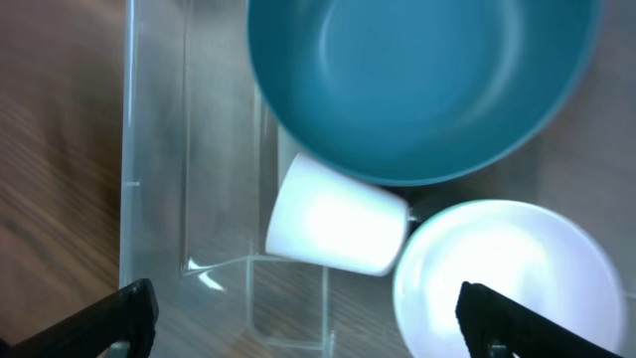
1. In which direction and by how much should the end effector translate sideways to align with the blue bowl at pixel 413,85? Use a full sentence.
The sideways correction needed to align the end effector with the blue bowl at pixel 413,85 is 2.8 in to the right.
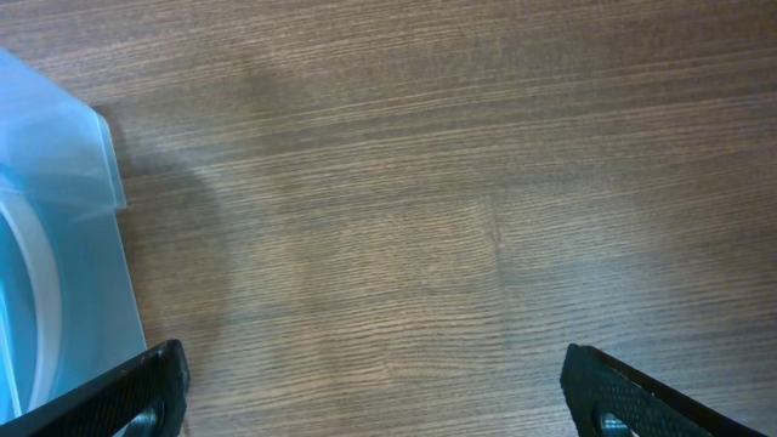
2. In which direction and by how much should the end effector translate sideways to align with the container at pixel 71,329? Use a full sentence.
The sideways correction needed to align the end effector with the container at pixel 71,329 is 5.6 in to the left.
